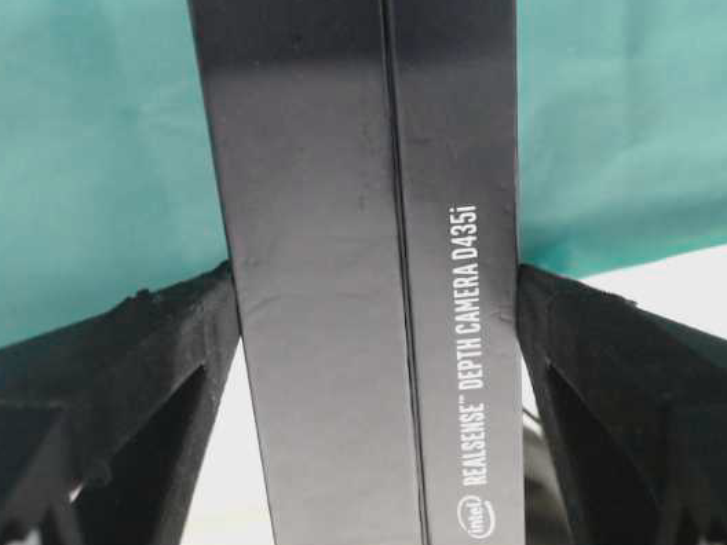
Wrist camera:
Q: Would you say the point at (353,186) or the point at (103,249) is farther from the camera?
A: My answer is the point at (103,249).
Q: Would you say the point at (702,354) or the point at (408,113) is farther from the camera?
A: My answer is the point at (408,113).
Q: Would you say the point at (616,479) or the point at (186,197) is farther from the camera?
A: My answer is the point at (186,197).
Q: From the camera, how far is the point at (580,490)? No need to be exact.
A: 5 inches or so.
